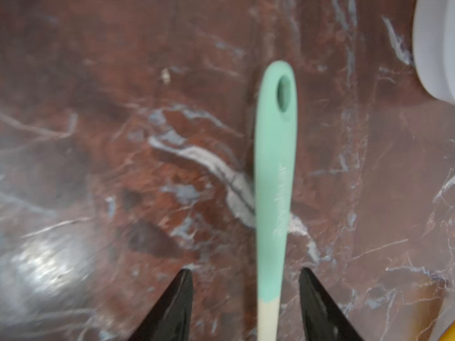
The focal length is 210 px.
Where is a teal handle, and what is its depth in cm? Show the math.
Pixel: (277, 102)
Opposite edges: (269, 301), (279, 61)
Span in the image = sqrt((279 - 269)^2 + (301 - 61)^2) = 240 px
True span ≈ 11.7 cm
Distance from the camera = focal length * true span / span in the image = 210 * 11.7 / 240 = 10.2 cm
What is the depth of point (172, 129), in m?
0.087
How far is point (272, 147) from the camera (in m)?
0.095
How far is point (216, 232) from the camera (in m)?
0.108
